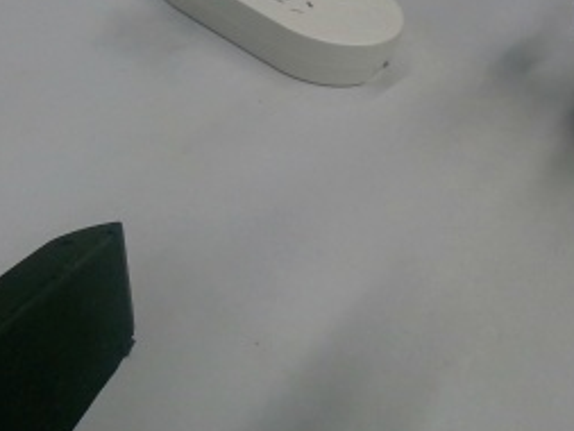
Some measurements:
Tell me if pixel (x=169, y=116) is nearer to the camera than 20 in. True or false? true
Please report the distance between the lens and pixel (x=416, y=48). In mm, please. 346 mm
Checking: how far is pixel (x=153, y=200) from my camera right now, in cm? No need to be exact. 23 cm
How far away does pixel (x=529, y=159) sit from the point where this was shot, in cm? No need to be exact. 29 cm
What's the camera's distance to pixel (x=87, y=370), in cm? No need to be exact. 8 cm
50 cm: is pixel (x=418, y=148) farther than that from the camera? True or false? false
